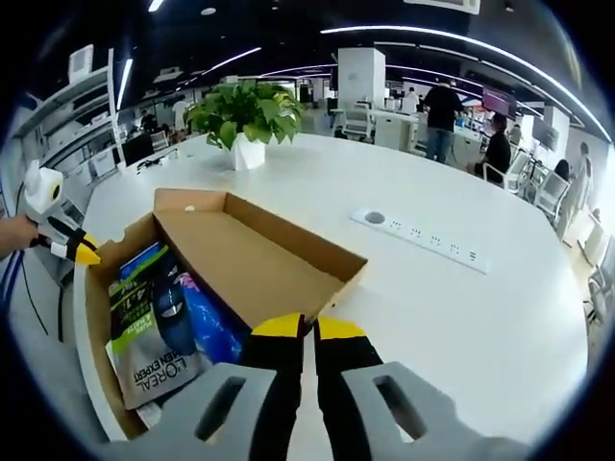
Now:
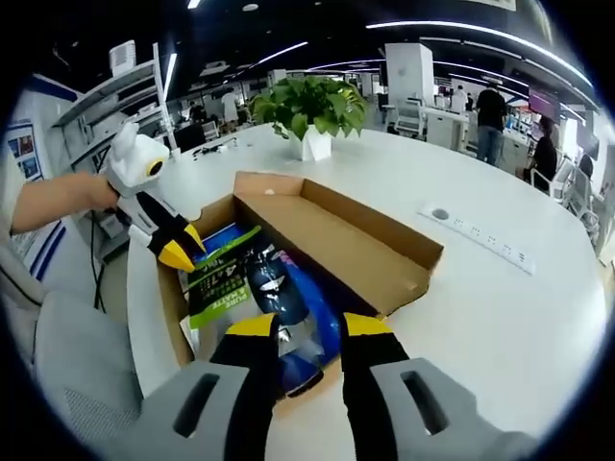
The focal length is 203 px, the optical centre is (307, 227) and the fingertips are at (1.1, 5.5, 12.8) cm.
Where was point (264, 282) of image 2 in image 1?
[166, 308]
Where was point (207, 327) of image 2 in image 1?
[124, 351]
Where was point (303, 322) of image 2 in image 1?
[195, 353]
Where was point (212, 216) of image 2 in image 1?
[134, 236]
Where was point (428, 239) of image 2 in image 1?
[347, 252]
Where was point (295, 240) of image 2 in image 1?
[194, 262]
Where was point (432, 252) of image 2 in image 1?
[353, 264]
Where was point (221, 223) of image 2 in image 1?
[144, 242]
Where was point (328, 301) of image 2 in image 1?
[227, 325]
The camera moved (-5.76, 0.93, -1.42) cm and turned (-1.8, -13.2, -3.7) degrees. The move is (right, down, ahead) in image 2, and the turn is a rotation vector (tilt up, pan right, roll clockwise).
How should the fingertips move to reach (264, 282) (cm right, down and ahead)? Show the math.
In image 1: (166, 308)
Lens distortion: too large to triangulate
Depth ≈ 18.2 cm
Right of the camera ≈ -4.0 cm
Down from the camera ≈ 5.2 cm
Offset = (right, down, depth) - fingertips = (-4.0, 5.2, 18.2) - (1.1, 5.5, 12.8) = (-5.1, -0.3, 5.4) cm
Between the fingers? no
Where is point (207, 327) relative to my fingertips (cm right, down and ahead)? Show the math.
In image 1: (124, 351)
Lens distortion: too large to triangulate
Depth ≈ 15.5 cm
Right of the camera ≈ -9.3 cm
Down from the camera ≈ 9.3 cm
Offset = (right, down, depth) - fingertips = (-9.3, 9.3, 15.5) - (1.1, 5.5, 12.8) = (-10.4, 3.8, 2.7) cm
Between the fingers? no
